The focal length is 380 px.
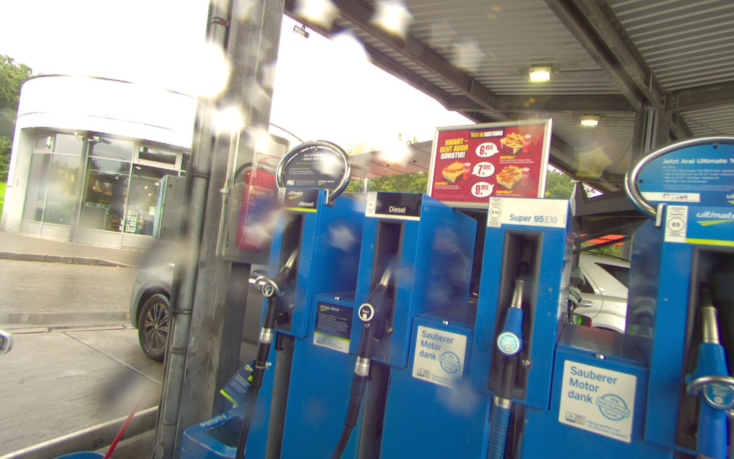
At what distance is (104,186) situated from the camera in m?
17.0

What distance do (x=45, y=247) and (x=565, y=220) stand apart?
13.2 meters

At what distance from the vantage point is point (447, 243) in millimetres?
1298

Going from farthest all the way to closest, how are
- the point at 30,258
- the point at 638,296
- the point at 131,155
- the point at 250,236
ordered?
the point at 131,155 → the point at 30,258 → the point at 250,236 → the point at 638,296

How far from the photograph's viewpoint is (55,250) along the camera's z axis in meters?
10.0

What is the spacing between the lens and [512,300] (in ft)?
7.24

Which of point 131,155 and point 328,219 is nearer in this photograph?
point 328,219

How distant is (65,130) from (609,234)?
54.7 ft

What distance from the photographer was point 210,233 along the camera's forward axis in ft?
6.49

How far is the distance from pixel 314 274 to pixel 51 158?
16654 mm

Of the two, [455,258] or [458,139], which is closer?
[458,139]

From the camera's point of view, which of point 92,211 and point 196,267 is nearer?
point 196,267

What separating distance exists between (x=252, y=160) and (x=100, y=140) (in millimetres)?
14073

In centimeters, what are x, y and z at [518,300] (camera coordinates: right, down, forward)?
(89, 35, 223)

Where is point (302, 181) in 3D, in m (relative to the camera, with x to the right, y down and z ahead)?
(-0.23, -0.19, 1.29)

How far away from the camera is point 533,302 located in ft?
7.27

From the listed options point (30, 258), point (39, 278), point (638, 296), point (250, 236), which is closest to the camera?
point (638, 296)

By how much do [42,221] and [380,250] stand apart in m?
16.2

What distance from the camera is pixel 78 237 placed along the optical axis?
12893mm

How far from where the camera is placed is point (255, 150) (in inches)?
76.8

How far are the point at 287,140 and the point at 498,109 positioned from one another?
3.49 feet

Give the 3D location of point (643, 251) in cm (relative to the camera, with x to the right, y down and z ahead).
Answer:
(86, 3, 118)

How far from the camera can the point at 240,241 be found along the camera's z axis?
6.13 feet
